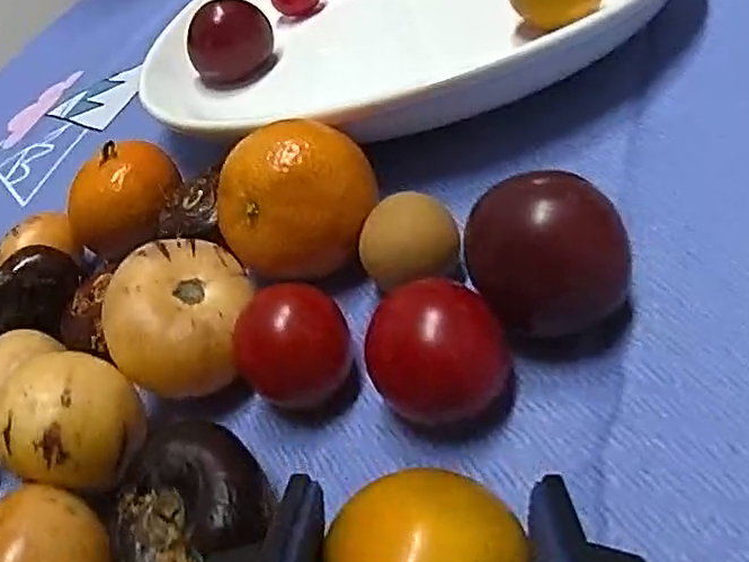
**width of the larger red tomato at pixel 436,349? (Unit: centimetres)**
3.0

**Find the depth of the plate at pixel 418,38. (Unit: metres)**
0.278

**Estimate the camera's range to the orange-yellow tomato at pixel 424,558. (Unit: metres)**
0.101

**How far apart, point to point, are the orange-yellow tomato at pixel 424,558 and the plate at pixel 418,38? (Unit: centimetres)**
23.7

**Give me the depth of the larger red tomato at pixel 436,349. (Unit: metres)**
0.142

